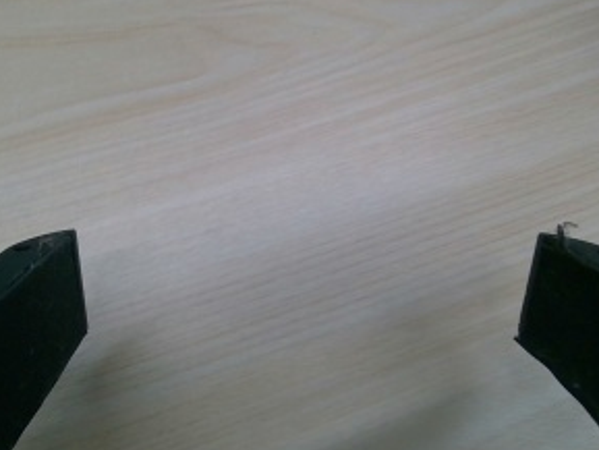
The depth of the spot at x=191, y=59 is 5.9 inches.
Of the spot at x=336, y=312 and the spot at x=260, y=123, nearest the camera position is the spot at x=336, y=312.
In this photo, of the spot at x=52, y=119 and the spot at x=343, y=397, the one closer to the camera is the spot at x=343, y=397.
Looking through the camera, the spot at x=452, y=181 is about 5.4 inches away.
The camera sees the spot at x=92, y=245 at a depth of 4.4 inches.
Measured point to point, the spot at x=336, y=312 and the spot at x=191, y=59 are 3.9 inches apart.
